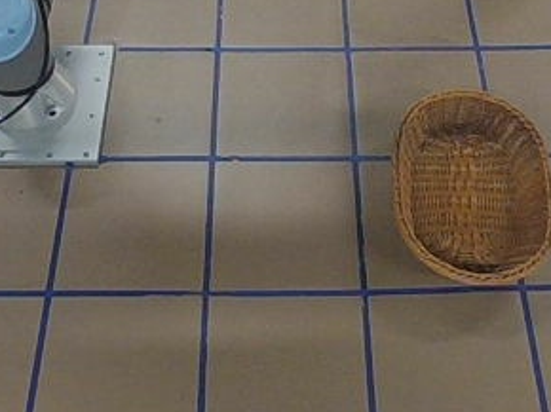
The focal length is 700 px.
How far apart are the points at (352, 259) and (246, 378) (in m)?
0.245
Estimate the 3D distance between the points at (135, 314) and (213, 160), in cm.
29.0
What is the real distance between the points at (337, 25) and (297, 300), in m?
0.561
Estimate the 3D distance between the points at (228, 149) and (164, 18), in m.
0.333
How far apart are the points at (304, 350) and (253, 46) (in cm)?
58.0
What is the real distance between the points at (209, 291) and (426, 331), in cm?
32.8
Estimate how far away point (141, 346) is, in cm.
102.7
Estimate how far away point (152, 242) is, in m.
1.110
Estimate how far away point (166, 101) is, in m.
1.249
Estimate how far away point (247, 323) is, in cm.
104.0
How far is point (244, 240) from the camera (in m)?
1.110
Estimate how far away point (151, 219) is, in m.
1.129
